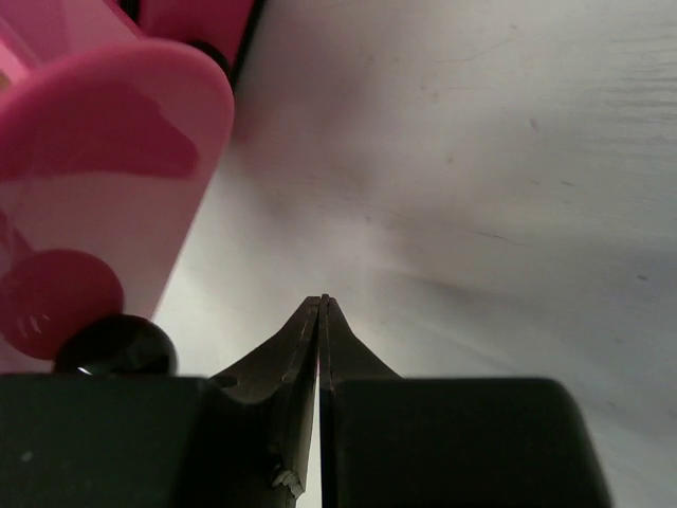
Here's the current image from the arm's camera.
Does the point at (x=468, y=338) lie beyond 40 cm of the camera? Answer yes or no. no
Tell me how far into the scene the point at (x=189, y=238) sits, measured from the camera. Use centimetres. about 34.8 cm
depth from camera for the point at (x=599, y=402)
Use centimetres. about 12.9 cm
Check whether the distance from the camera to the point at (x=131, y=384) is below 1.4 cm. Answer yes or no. no
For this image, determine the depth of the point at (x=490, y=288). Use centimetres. about 14.9 cm
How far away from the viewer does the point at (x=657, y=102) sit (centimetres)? about 10.3 cm
